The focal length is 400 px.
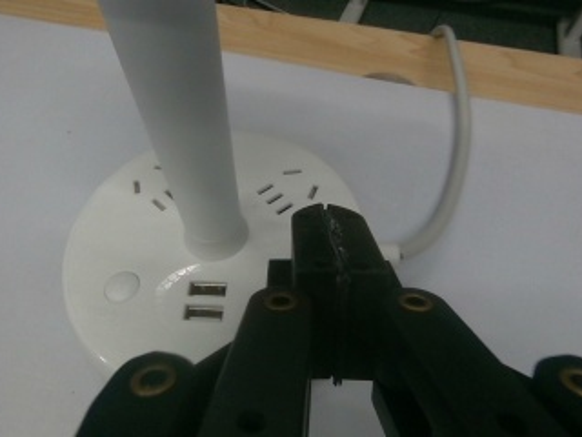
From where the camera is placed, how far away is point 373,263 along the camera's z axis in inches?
3.18

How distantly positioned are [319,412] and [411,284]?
6.6 centimetres

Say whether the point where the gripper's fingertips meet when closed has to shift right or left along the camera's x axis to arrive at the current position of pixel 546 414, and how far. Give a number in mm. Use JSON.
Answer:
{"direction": "right", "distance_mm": 25}

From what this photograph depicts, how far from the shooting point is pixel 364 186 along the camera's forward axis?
20.5cm

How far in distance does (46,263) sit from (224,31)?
234mm

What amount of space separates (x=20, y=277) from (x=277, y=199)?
119mm

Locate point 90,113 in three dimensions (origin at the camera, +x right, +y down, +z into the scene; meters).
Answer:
(-0.120, -0.062, 0.233)

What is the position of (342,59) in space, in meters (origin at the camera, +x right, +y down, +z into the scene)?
(0.040, -0.123, 0.305)

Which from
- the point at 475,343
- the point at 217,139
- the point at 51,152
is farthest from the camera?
the point at 51,152

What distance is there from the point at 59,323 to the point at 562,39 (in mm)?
1939

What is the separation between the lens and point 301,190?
164 mm

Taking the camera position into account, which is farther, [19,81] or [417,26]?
[417,26]

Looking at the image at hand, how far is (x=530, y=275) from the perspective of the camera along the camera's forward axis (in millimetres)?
177

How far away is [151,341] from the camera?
0.419 feet

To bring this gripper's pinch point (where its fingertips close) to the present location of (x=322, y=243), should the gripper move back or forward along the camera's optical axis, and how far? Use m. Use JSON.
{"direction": "back", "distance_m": 0.025}

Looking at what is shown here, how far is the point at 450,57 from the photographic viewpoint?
0.863 ft

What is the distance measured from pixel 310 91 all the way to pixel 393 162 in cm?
7.4

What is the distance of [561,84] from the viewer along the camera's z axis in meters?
0.295

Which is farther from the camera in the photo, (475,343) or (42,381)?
(42,381)

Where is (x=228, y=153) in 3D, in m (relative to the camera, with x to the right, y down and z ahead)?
(-0.018, -0.019, 0.113)

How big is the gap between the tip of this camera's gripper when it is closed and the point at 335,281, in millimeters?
36

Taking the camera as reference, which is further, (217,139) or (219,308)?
(219,308)

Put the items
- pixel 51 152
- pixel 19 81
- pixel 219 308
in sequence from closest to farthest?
pixel 219 308, pixel 51 152, pixel 19 81

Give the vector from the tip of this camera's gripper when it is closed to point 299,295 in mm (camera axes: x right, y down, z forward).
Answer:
(-6, 8, -38)

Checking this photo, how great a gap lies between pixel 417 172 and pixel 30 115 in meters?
0.226

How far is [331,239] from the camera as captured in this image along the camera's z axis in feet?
0.294

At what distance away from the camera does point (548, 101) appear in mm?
284
